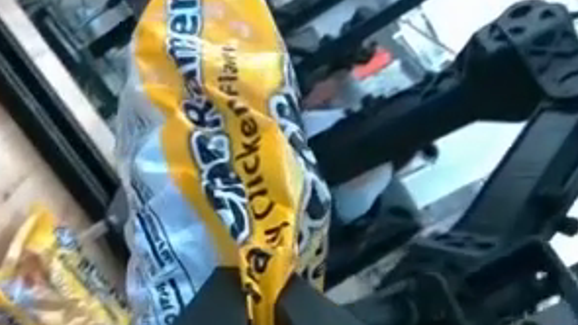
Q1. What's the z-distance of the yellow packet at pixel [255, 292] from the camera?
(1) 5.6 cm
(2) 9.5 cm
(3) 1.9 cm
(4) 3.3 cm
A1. 2

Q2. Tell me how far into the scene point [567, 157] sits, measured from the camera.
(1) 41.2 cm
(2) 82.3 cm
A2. 1

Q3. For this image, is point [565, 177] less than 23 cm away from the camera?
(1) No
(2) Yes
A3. 1

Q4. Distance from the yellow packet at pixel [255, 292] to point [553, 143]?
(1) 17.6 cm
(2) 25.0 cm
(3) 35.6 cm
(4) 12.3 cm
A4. 3

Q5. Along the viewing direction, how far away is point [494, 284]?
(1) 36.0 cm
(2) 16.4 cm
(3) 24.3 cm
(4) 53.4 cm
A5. 3

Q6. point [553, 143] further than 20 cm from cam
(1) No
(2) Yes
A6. 2

